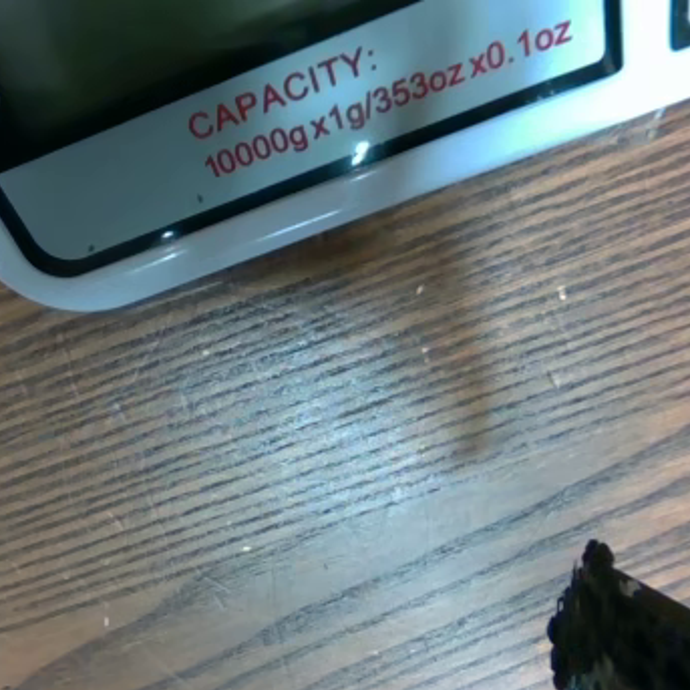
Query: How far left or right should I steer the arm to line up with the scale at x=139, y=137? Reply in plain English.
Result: The TCP must translate sideways to align with the scale, by 1.2cm left.
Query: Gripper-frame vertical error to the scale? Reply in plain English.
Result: On the wrist cam picture, the scale is away from where the fingers aim, vertically, by 6.3cm up.
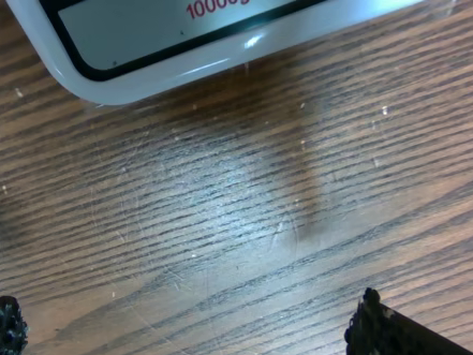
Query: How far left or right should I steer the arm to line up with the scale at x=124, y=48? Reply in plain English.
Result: The TCP must translate sideways to align with the scale, by 1.2cm left.
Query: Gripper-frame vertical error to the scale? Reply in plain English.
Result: On the wrist cam picture, the scale is away from where the fingers aim, vertically, by 6.8cm up.
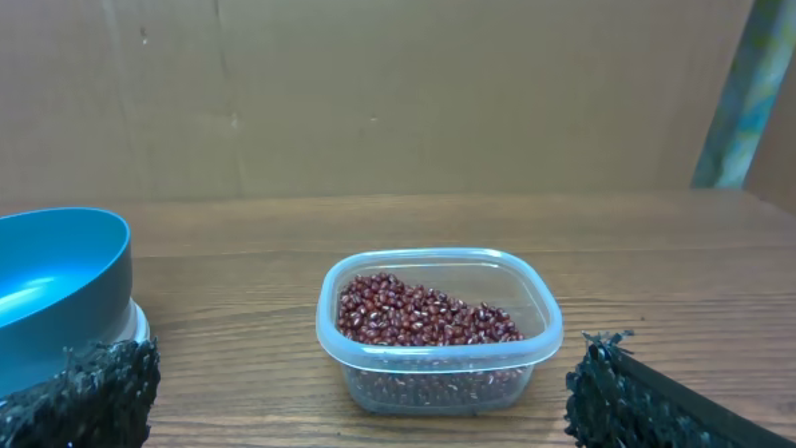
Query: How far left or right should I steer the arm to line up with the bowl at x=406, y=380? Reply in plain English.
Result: The TCP must translate sideways to align with the bowl at x=406, y=380, by 2.1cm right.
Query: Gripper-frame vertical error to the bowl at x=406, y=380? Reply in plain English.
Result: On the wrist cam picture, the bowl at x=406, y=380 is away from where the fingers aim, vertically, by 13.7cm down.
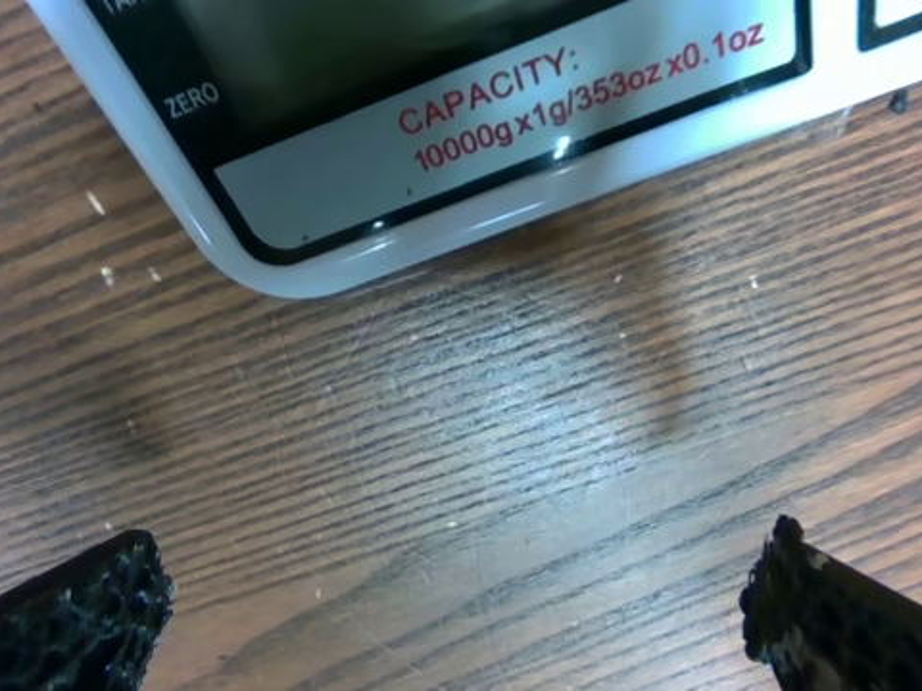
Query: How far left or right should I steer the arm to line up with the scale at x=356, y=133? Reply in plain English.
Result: The TCP must translate sideways to align with the scale, by 1.2cm left.
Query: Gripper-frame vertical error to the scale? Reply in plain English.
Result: On the wrist cam picture, the scale is away from where the fingers aim, vertically, by 6.3cm up.
